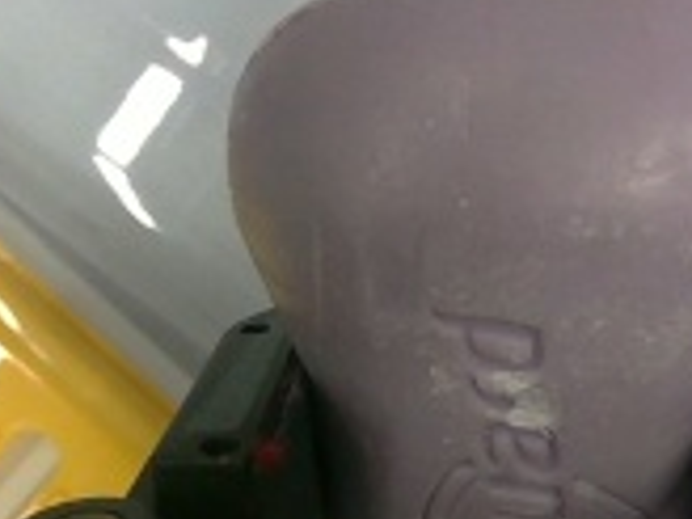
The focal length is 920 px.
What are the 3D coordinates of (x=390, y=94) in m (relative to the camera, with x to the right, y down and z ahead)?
(0.004, -0.012, 0.071)

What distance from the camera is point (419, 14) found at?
0.241 feet

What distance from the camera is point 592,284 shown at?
69 mm

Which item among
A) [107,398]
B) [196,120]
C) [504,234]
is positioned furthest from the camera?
[196,120]

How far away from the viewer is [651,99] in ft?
0.22

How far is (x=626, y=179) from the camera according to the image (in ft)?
0.22

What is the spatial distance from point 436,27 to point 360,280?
0.02 metres

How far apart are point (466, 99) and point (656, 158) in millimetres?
15

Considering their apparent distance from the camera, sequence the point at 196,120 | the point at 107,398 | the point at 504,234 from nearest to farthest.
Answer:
the point at 504,234
the point at 107,398
the point at 196,120

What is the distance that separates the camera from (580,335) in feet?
0.23

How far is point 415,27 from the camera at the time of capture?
73 millimetres

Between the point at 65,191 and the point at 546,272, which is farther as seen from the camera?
the point at 65,191

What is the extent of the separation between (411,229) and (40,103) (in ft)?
0.42

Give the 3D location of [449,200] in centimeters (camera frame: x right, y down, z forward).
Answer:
(0.8, -0.4, 6.9)

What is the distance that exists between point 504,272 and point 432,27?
0.02 meters

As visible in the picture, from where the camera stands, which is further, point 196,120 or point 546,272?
point 196,120

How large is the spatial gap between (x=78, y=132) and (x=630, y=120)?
13.2 centimetres

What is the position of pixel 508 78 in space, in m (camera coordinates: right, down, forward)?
(0.012, -0.013, 0.070)

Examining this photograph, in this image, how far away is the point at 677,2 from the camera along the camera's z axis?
0.237ft

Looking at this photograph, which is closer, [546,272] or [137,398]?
[546,272]

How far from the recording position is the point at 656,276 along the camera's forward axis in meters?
0.07

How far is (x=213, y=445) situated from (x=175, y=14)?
119mm

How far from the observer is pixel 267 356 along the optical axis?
9.0 centimetres
